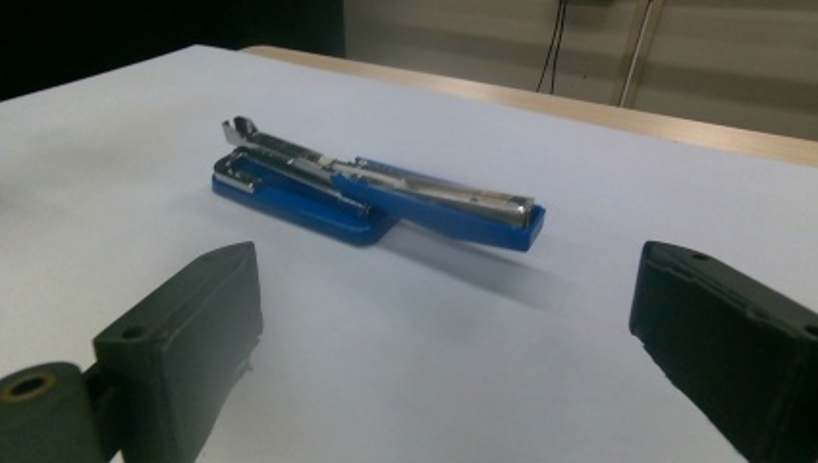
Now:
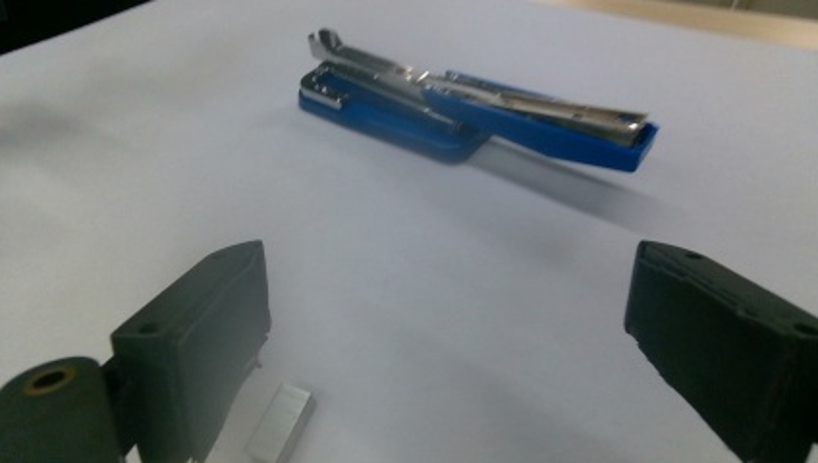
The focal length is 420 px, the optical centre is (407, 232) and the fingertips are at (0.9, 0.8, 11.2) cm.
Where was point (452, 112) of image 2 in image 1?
[360, 196]
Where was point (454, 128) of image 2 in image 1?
[363, 211]
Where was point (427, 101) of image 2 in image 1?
[336, 185]
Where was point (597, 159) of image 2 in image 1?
[493, 239]
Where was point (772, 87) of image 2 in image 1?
[647, 172]
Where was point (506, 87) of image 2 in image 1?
[410, 173]
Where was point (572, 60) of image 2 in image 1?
[476, 148]
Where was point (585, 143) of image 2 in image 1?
[482, 225]
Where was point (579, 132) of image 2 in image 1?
[476, 214]
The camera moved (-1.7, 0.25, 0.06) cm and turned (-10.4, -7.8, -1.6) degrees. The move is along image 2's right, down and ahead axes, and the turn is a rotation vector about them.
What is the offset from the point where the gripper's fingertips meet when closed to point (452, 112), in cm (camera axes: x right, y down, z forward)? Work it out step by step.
In image 1: (360, 196)
Lens distortion: small
Corrected for the turn = (360, 196) rotated by (10.4, 7.8, 1.6) degrees = (419, 117)
Parallax in x = 419 - 452 = -33 px
Pixels from centre = 419 - 407 = 12 px
Depth = (focal length * move right - pixels from centre * move ahead) / parallax = (420 * (-1.7) - 12 * 0.06) / (-33) = (-714 - 0.72) / (-33) = -714.72 / (-33) = 21.7 cm
Right of the camera = (x - centre x) * depth / focal length = (452 - 407) * 21.7 / 420 = 2.3 cm
Down from the camera = (y - centre y) * depth / focal length = (112 - 232) * 21.7 / 420 = -6.2 cm
From the fingertips = (right, down, depth) - fingertips = (2.3, -6.2, 21.7) - (0.9, 0.8, 11.2) = (1.4, -7.0, 10.5) cm
Is that point where the fingertips would close? no
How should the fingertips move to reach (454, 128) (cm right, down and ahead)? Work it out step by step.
In image 1: (363, 211)
Lens distortion: small
Corrected for the turn = (363, 211) rotated by (10.4, 7.8, 1.6) degrees = (422, 133)
Parallax in x = 422 - 454 = -32 px
Pixels from centre = 422 - 407 = 15 px
Depth = (focal length * move right - pixels from centre * move ahead) / parallax = (420 * (-1.7) - 15 * 0.06) / (-32) = (-714 - 0.9) / (-32) = -714.9 / (-32) = 22.3 cm
Right of the camera = (x - centre x) * depth / focal length = (454 - 407) * 22.3 / 420 = 2.5 cm
Down from the camera = (y - centre y) * depth / focal length = (128 - 232) * 22.3 / 420 = -5.5 cm
From the fingertips = (right, down, depth) - fingertips = (2.5, -5.5, 22.3) - (0.9, 0.8, 11.2) = (1.6, -6.3, 11.1) cm
Is that point where the fingertips would close? no
